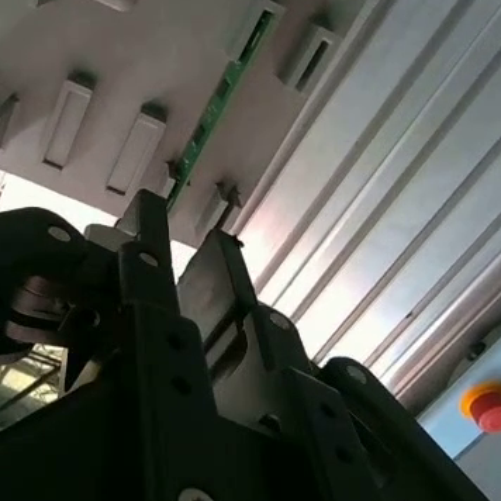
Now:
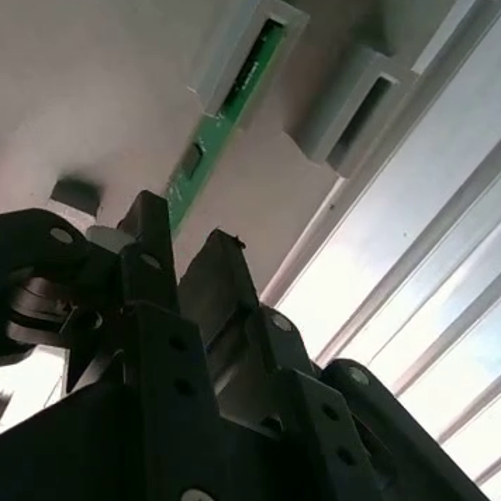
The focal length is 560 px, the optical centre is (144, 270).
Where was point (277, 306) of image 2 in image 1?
[271, 189]
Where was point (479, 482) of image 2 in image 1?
[407, 324]
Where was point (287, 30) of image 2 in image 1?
[274, 16]
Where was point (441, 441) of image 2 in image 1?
[379, 291]
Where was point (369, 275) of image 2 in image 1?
[327, 168]
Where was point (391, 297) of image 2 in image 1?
[341, 183]
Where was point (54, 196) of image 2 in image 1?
[142, 112]
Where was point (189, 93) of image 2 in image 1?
[220, 52]
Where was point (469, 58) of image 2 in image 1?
[377, 33]
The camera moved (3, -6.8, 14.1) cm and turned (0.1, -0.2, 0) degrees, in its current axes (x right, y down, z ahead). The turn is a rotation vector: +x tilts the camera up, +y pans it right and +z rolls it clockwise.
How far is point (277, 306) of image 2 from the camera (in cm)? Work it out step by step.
Match in image 1: (271, 189)
Lens distortion: small
With the camera's turn undone = (271, 189) rotated by (-0.1, 0.2, 0) degrees = (273, 190)
Shift in y = 190 − 306 = -116 px
Pixels from centre = 190 − 270 = -80 px
Depth = (focal length × move down − pixels from centre × move ahead) / shift = (560 × (-6.8) − (-80) × 14.1) / (-116) = (-3808 − (-1128)) / (-116) = -2680 / (-116) = 23.1 cm
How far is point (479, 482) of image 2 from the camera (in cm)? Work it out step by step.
Match in image 1: (407, 324)
Lens distortion: too large to triangulate
Depth by eye ≈ 28.8 cm
